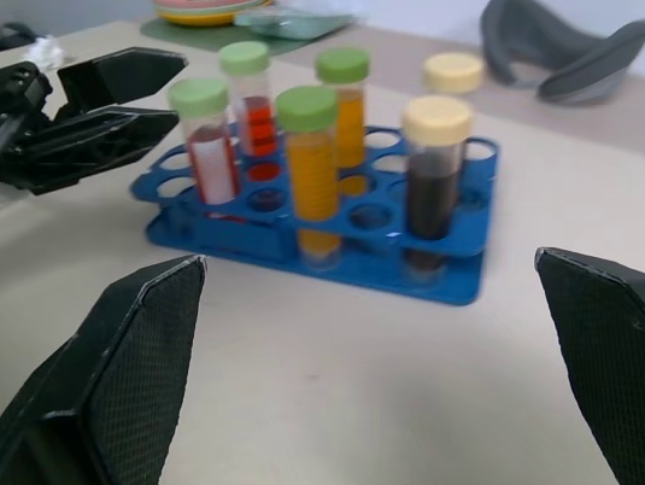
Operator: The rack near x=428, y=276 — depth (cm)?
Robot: 29.4 cm, roughly.
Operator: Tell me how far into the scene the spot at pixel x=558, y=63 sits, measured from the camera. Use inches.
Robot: That's 20.9 in.
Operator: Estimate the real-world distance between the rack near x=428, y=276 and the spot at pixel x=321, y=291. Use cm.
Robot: Straight line: 6.8 cm.
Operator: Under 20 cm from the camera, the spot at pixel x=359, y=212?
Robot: no
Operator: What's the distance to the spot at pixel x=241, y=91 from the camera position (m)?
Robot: I'd estimate 0.335 m.
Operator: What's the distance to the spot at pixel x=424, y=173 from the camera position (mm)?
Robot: It's about 252 mm away.
